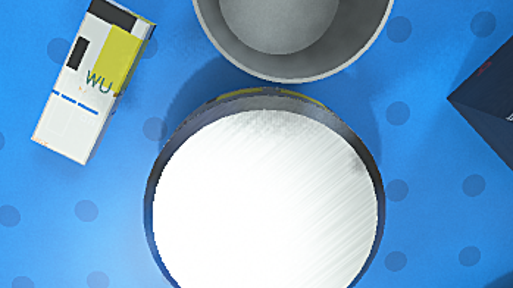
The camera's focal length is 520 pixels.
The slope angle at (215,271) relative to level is 0°.
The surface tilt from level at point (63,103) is 0°.
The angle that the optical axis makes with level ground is 77°.
